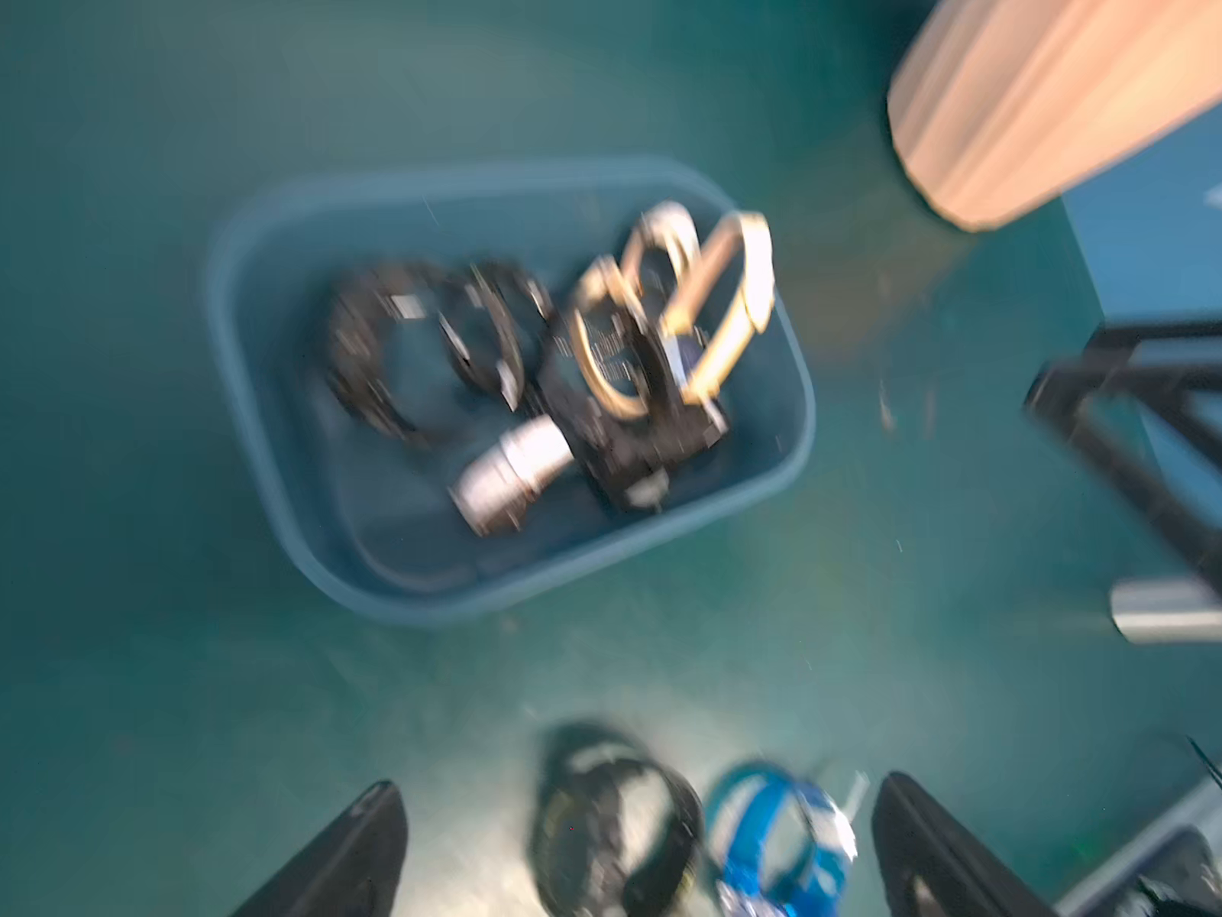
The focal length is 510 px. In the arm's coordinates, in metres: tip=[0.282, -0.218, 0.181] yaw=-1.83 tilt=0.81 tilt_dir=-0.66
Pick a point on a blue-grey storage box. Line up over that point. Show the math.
Blue-grey storage box: pixel (374, 533)
Where the gripper would land: (506, 688)
Error right in the image ~ -0.064 m
Error up in the image ~ 0.065 m
Image right, in the arm's axes = (cos(yaw), sin(yaw)) = (cos(-1.83), sin(-1.83)) = (-0.256, -0.967)
Image up, in the arm's axes = (-sin(yaw), cos(yaw)) = (0.967, -0.256)
Move = error right * image right + error up * image up = -0.064 * (-0.256, -0.967) + 0.065 * (0.967, -0.256) = (0.079, 0.045) m
Target = tip + move = (0.282, -0.218) + (0.079, 0.045) = (0.361, -0.173) m
Distance to move = sqrt(0.079**2 + 0.045**2) = 0.091 m
Lined up before the move (within 0.02 m)? 0.091 >= 0.02, so no
